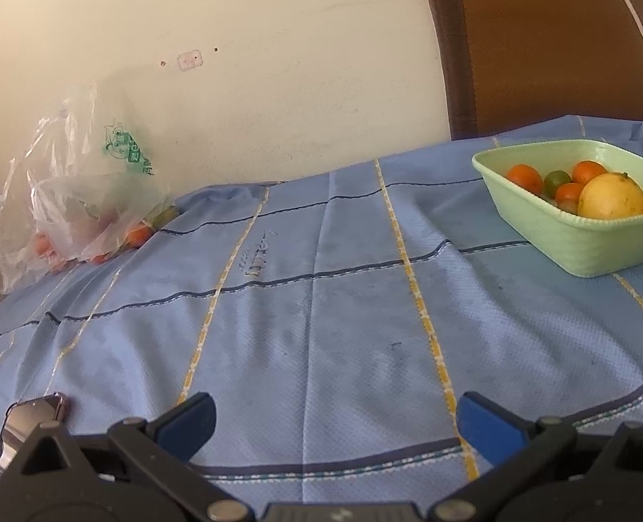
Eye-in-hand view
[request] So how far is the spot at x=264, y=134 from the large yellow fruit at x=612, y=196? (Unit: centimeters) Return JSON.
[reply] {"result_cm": 44.1}
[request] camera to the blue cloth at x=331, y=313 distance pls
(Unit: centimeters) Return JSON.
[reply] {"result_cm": 26.5}
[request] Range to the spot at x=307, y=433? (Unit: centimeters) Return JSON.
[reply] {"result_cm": 18.5}
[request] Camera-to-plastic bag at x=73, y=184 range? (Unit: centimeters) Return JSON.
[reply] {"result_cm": 40.3}
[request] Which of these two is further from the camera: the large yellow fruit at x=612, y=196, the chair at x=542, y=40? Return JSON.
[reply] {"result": "chair"}
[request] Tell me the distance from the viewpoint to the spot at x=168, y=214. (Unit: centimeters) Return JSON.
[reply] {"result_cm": 53.4}
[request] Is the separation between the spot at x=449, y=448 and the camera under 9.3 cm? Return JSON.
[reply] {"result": false}
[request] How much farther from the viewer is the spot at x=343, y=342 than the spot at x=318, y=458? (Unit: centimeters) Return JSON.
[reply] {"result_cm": 6.7}
